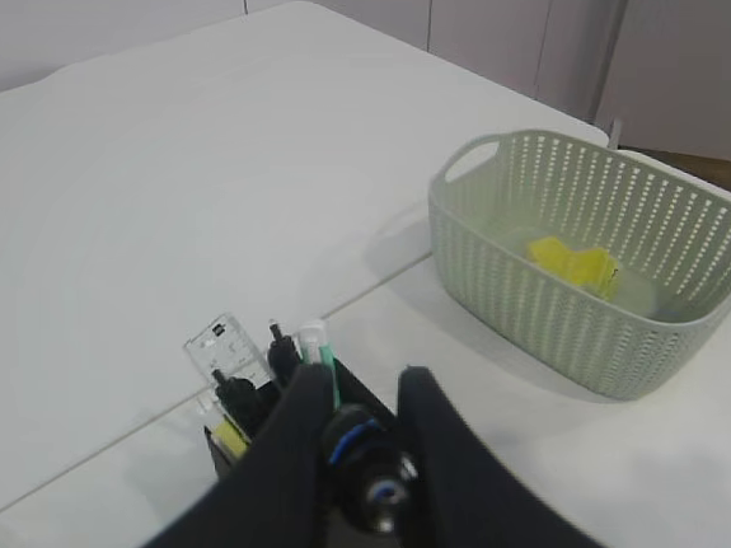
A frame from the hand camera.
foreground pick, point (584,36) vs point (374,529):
Point (374,529).
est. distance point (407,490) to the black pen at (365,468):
0.7 centimeters.
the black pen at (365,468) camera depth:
9.1 centimeters.
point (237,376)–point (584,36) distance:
155.3 centimeters.
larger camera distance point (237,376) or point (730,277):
Point (730,277).
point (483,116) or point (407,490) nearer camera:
Point (407,490).
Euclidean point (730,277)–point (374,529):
44.1 centimeters.
